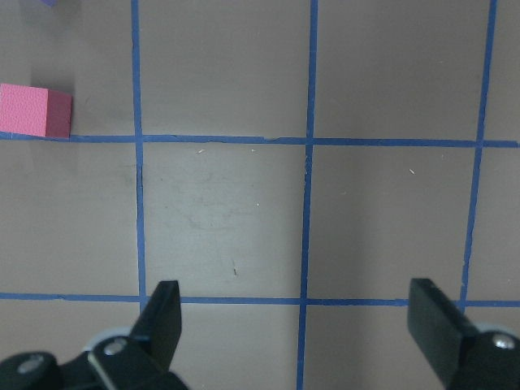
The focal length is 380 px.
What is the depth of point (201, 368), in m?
0.58
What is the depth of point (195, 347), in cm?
58.0
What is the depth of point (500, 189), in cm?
54.6
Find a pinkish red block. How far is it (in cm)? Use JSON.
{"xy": [31, 110], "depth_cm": 46.7}
